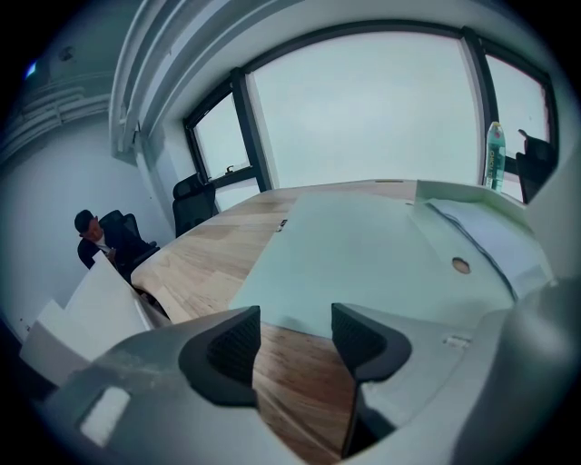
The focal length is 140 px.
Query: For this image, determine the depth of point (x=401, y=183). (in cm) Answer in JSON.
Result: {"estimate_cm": 44.3}
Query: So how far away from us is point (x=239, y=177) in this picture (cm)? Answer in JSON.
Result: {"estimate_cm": 122.4}
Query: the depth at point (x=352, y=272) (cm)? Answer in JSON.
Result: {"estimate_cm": 14.6}
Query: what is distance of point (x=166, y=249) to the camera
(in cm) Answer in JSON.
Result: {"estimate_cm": 34.0}
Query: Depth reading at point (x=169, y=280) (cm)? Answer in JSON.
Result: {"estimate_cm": 19.6}
